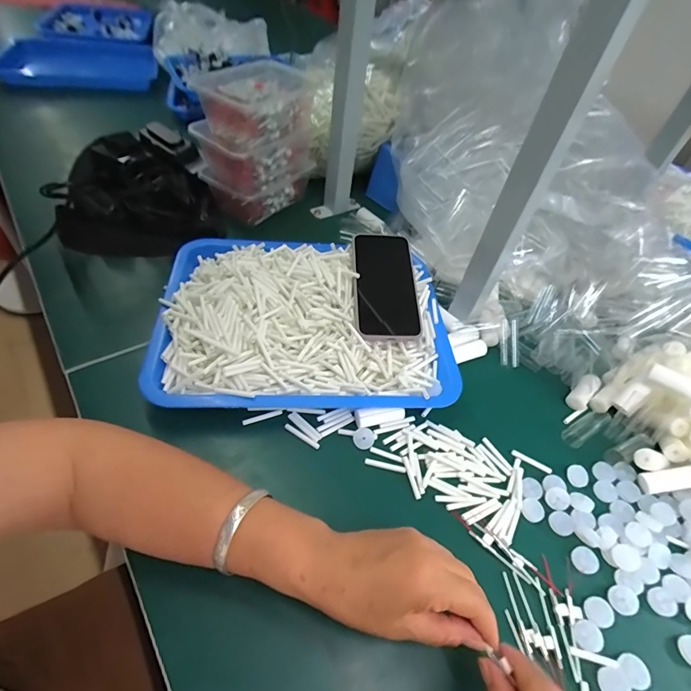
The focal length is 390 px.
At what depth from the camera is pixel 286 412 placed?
1.328 feet

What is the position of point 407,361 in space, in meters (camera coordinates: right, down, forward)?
(0.069, 0.018, 0.437)

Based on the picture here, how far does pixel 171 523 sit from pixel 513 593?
0.28 meters

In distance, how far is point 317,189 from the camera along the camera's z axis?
0.65 metres

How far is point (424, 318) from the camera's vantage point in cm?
47.9

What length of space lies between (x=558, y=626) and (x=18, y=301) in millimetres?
1505

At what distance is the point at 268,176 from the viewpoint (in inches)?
22.13

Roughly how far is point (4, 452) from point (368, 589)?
25.3 centimetres

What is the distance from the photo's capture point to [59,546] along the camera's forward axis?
21.63 inches

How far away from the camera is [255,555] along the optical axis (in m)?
0.27

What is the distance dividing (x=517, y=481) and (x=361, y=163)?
530 mm

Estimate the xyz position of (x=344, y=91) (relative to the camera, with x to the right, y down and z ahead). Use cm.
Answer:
(-0.1, -33.4, 51.5)

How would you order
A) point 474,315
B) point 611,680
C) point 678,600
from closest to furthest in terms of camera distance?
point 611,680, point 678,600, point 474,315

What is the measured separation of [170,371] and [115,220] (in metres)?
0.25

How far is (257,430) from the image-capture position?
0.39m

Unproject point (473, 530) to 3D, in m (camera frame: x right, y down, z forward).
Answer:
(0.116, 0.167, 0.353)

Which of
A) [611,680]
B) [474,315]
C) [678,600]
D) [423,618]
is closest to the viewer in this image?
[423,618]

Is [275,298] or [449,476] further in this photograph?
[275,298]

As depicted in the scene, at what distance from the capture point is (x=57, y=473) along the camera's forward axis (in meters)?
0.26

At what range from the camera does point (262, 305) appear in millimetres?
448

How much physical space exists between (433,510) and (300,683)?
0.546 feet

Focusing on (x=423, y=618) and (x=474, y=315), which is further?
(x=474, y=315)

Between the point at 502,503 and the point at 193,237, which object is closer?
the point at 502,503
